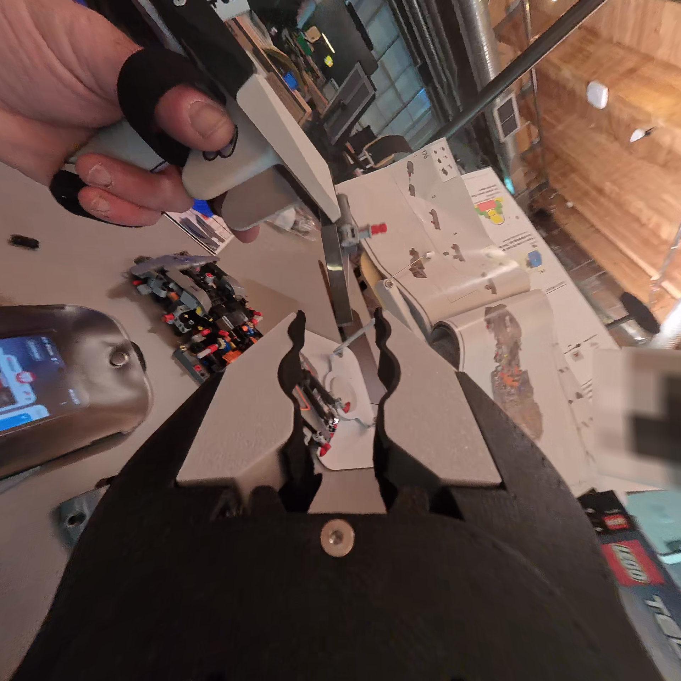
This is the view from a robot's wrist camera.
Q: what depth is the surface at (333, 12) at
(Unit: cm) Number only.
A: 429.7
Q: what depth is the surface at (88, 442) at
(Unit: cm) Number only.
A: 19.4
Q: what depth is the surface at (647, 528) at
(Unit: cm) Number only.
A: 344.5
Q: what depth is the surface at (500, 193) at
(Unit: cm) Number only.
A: 47.4
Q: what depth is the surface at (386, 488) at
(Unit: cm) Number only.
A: 42.0
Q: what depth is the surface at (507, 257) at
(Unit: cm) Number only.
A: 42.3
